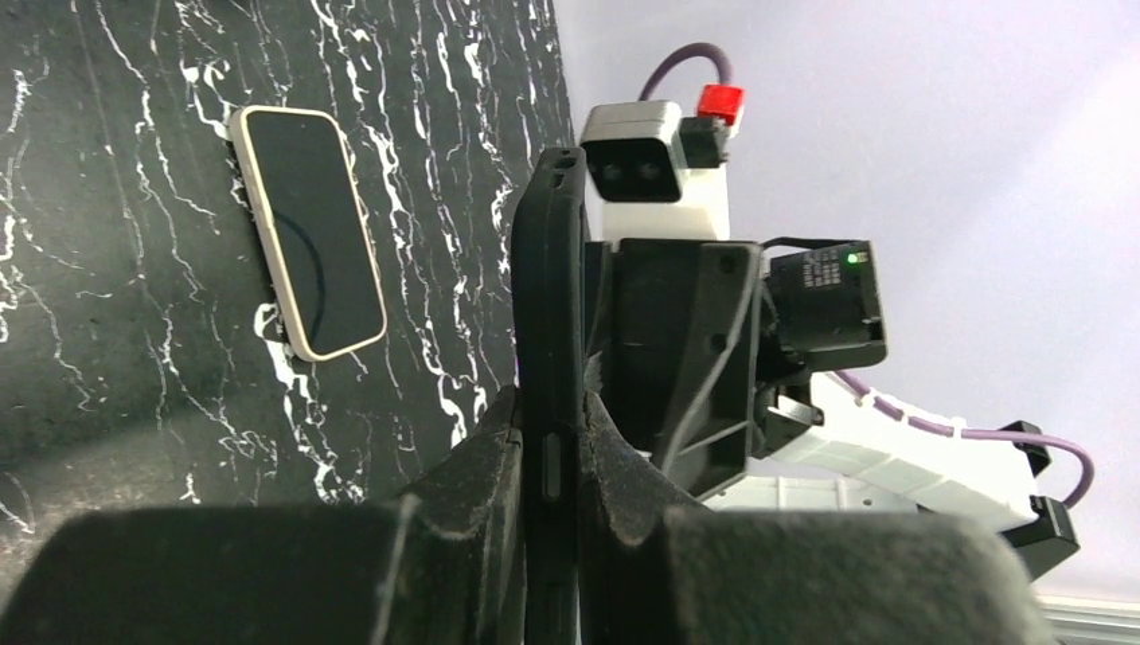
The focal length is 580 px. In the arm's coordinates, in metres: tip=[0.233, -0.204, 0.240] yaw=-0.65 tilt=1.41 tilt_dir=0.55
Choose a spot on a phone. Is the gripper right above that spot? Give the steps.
Phone: pixel (291, 151)
Where the gripper would land: (65, 434)
Error right in the picture ≈ 0.071 m
Error up in the picture ≈ 0.174 m
Picture right, in the arm's axes = (cos(yaw), sin(yaw)) = (cos(-0.65), sin(-0.65)) = (0.796, -0.605)
Picture up, in the arm's axes = (-sin(yaw), cos(yaw)) = (0.605, 0.796)
Move = error right · picture right + error up · picture up = 0.071 · (0.796, -0.605) + 0.174 · (0.605, 0.796) = (0.162, 0.096) m
New position = tip + move = (0.233, -0.204) + (0.162, 0.096) = (0.395, -0.108) m
Distance to move = √(0.162² + 0.096²) = 0.188 m
Lined up (within 0.02 m)? 0.188 ≥ 0.02, so no
